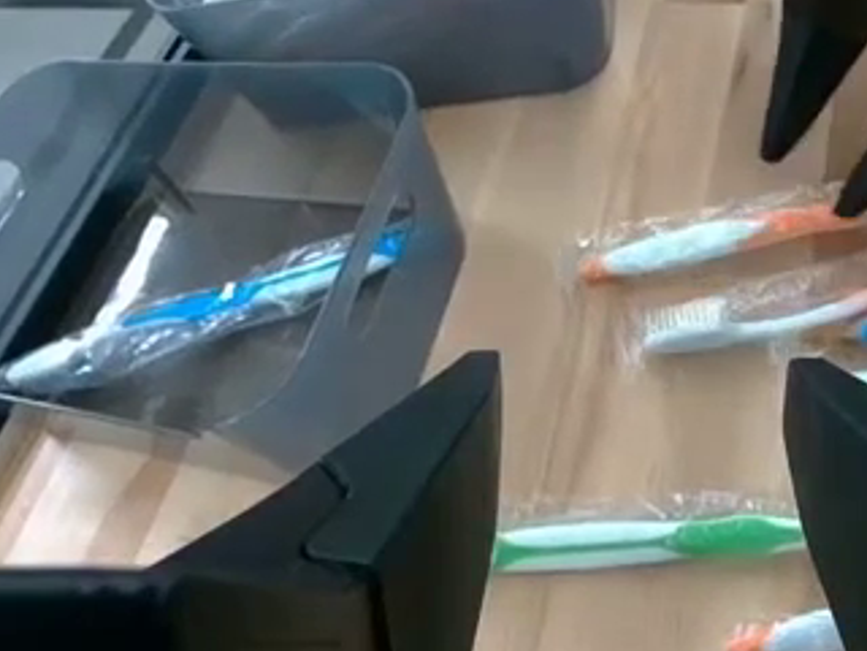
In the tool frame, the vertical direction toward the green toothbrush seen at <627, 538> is down.
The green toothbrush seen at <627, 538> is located 17.8 centimeters from the end effector's fingertips.
